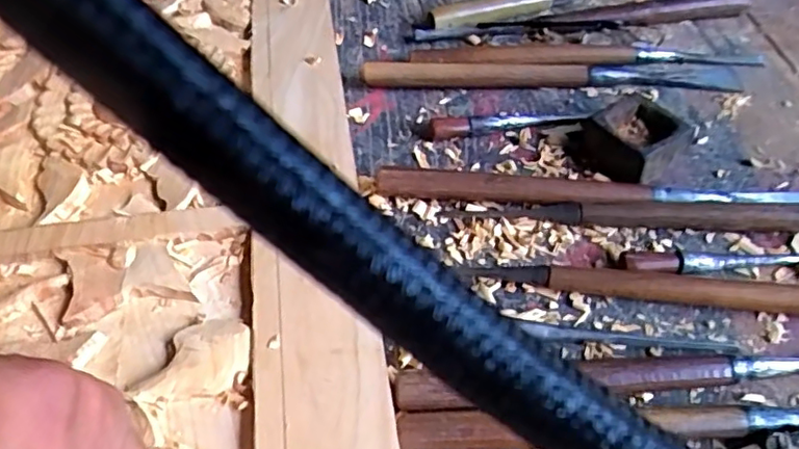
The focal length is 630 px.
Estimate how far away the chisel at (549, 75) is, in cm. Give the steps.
Edge pixels: (357, 73), (739, 80)
Real size ≈ 26.6 cm
Size in pixels = √((739 − 357)² + (80 − 73)²) = 382 px
Depth = focal length × real size ÷ size in pixels = 630 × 26.6 ÷ 382 = 43.9 cm
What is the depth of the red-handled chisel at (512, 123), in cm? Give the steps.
Edge pixels: (421, 125), (587, 117)
Real size ≈ 10.8 cm
Size in pixels = √((587 − 421)² + (125 − 117)²) = 166 px
Depth = focal length × real size ÷ size in pixels = 630 × 10.8 ÷ 166 = 41.0 cm
